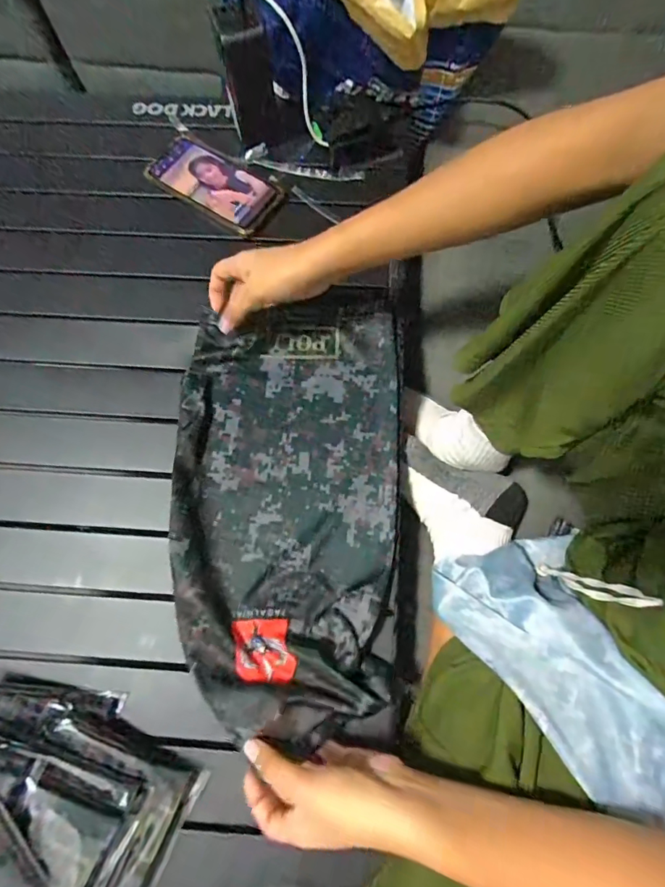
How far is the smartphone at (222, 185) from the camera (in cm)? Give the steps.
Edges: (159, 155), (267, 218)
Actual size parallel to the image plane ≈ 15.4 cm
Size in the image = √((267 − 159)² + (218 − 155)²) = 125 px
Focal length ≈ 450 px
Distance = focal length × actual size ÷ size in the image = 450 × 15.4 ÷ 125 = 55.4 cm
